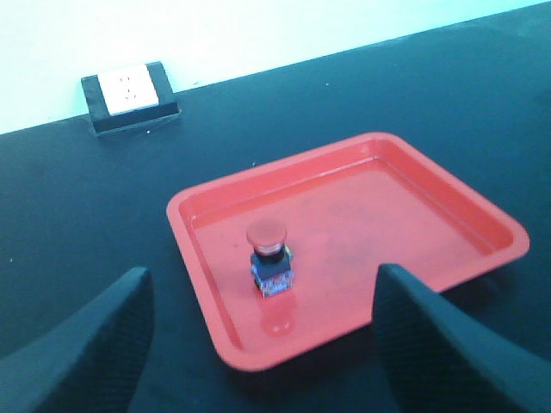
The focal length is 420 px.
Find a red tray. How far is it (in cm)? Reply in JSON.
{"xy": [362, 201], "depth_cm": 53.8}
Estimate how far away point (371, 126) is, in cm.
68.5
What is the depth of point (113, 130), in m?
0.745
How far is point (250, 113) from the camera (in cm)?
75.7
